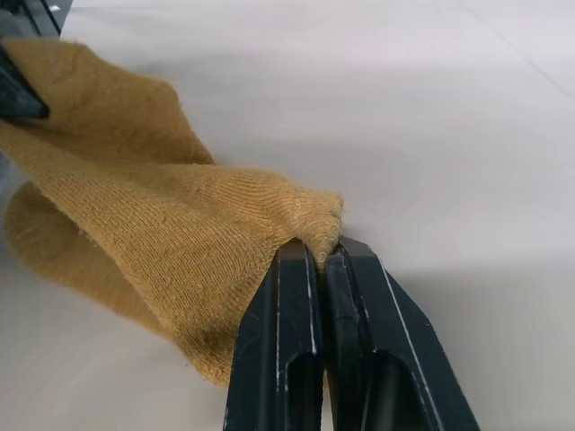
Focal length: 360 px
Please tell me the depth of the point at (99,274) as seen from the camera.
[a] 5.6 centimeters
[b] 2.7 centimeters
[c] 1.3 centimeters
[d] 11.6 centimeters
d
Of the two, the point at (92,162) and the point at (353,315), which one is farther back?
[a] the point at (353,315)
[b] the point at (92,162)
b
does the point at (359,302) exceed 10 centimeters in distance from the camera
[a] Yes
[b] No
b
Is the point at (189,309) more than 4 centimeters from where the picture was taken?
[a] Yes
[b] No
a
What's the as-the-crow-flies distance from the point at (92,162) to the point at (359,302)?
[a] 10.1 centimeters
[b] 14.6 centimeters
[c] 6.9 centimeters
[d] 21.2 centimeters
a
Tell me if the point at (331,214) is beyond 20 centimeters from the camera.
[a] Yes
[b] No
b
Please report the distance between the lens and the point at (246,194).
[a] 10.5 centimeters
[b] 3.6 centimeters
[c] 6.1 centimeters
a
